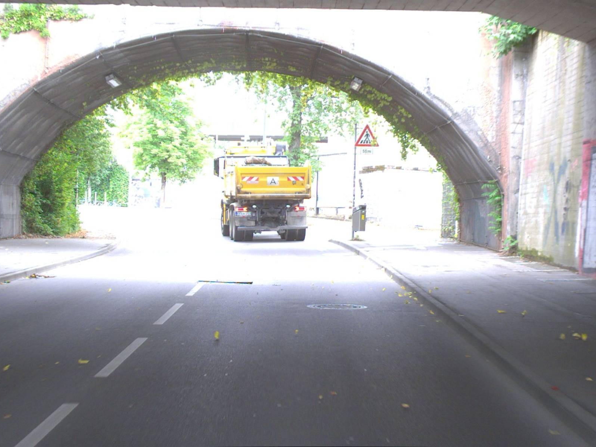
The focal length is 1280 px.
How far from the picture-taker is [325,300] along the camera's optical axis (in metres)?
19.5

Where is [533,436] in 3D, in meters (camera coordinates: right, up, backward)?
(1.57, -1.41, -8.49)

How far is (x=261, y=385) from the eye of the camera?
417 inches

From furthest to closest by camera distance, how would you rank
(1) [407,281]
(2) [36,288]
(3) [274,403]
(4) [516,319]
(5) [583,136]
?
(5) [583,136]
(1) [407,281]
(2) [36,288]
(4) [516,319]
(3) [274,403]

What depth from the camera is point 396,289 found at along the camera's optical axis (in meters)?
22.1

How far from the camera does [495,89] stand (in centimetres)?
3200

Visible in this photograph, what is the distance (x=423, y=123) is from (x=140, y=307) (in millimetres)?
21178

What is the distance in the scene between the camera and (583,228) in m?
25.2

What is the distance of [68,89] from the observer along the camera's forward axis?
34.1 m

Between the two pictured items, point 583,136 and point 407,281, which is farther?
point 583,136

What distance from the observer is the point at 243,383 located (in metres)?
10.5

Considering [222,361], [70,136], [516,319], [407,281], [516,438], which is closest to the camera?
[516,438]

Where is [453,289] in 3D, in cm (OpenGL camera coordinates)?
(246, -104, -2015)

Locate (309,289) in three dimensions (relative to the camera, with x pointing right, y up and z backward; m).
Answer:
(0.19, -1.11, -21.45)

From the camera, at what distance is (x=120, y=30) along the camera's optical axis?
3208cm

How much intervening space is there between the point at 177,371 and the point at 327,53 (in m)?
23.5

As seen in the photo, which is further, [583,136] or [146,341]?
[583,136]

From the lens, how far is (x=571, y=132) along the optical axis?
26936mm

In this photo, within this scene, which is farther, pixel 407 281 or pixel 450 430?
pixel 407 281

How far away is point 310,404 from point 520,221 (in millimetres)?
22462

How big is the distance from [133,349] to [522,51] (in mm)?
20428

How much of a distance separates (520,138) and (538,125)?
2.49 feet

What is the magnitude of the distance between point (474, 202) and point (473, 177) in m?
2.48
